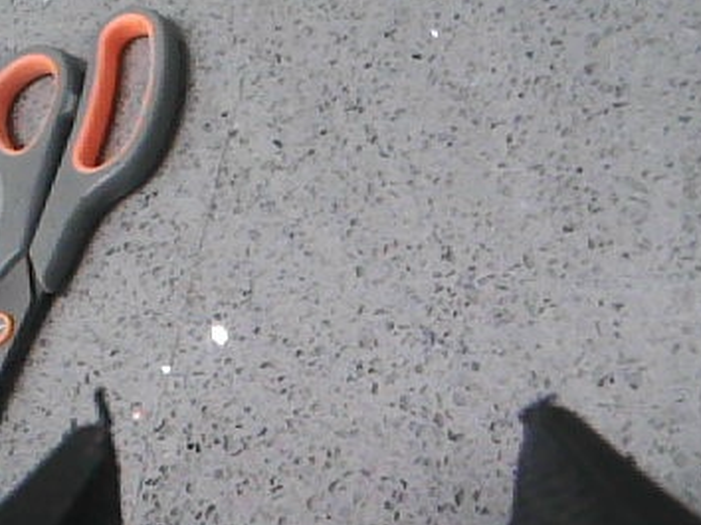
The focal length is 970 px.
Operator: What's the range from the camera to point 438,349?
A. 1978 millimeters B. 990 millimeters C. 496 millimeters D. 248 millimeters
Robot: D
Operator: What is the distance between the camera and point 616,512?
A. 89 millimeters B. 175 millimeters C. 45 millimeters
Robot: A
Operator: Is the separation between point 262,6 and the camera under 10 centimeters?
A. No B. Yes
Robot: A
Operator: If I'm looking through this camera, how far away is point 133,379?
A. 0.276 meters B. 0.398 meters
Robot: A
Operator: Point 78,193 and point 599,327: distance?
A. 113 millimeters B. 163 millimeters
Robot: B
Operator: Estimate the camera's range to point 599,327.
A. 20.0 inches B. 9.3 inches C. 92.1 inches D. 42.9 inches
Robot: B
